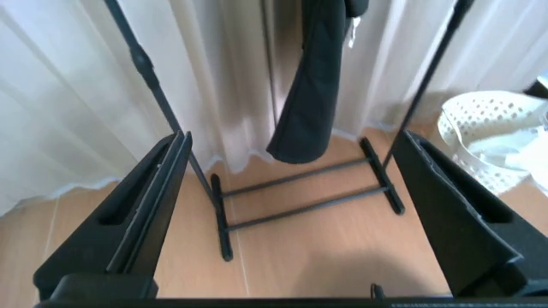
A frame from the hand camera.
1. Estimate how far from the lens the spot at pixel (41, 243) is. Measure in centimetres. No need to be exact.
130 cm
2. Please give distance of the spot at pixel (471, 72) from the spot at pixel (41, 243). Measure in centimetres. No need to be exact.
220 cm
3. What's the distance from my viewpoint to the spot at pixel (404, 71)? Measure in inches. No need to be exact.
49 in
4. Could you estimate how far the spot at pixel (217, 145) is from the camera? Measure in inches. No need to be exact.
50 in
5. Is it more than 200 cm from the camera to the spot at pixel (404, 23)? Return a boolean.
false
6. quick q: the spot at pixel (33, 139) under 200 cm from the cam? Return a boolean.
true
